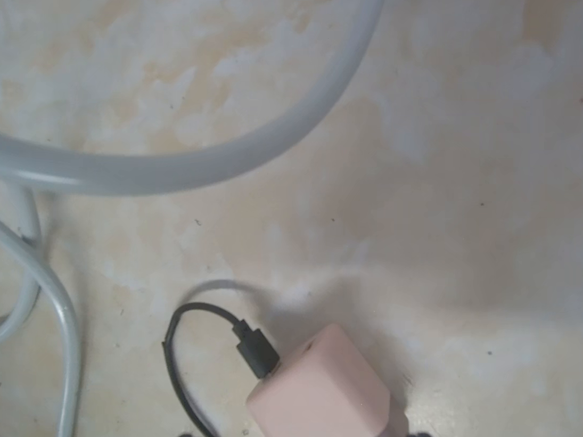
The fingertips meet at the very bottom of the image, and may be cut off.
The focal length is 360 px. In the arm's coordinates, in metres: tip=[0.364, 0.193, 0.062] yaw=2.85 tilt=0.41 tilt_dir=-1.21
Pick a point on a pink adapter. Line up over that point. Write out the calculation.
Pink adapter: pixel (324, 414)
Going straight down, the gripper lands at: (321, 392)
Gap right in the picture ≈ 0.001 m
Gap up in the picture ≈ -0.007 m
Picture right, in the arm's axes = (cos(yaw), sin(yaw)) = (cos(2.85), sin(2.85)) = (-0.958, 0.287)
Picture up, in the arm's axes = (-sin(yaw), cos(yaw)) = (-0.287, -0.958)
Move = gap right × picture right + gap up × picture up = 0.001 × (-0.958, 0.287) + (-0.007) × (-0.287, -0.958) = (0.001, 0.007) m
Goal = tip + move = (0.364, 0.193) + (0.001, 0.007) = (0.365, 0.200) m
Length of the move = √(0.001² + 0.007²) = 0.007 m
Lined up before moving (within 0.02 m)? 0.007 < 0.02, so yes
